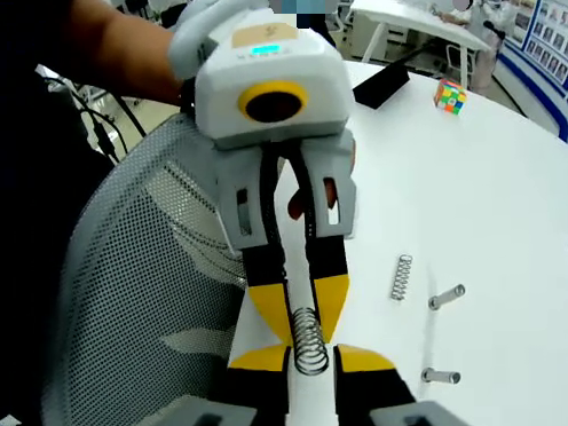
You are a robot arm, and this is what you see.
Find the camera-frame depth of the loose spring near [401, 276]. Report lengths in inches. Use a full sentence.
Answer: The range from the camera to the loose spring near [401, 276] is 9 in.
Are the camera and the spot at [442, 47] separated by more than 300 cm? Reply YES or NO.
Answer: NO.
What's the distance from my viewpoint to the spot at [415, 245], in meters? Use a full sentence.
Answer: From where the picture was taken, the spot at [415, 245] is about 0.26 m away.
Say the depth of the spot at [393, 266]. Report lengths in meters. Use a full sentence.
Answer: From the viewpoint of this photo, the spot at [393, 266] is 0.25 m away.
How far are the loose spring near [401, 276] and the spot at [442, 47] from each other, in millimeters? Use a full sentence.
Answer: The 3D distance between the loose spring near [401, 276] and the spot at [442, 47] comes to 2362 mm.
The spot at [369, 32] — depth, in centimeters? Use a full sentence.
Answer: Seen from the camera, the spot at [369, 32] lies at a depth of 186 cm.
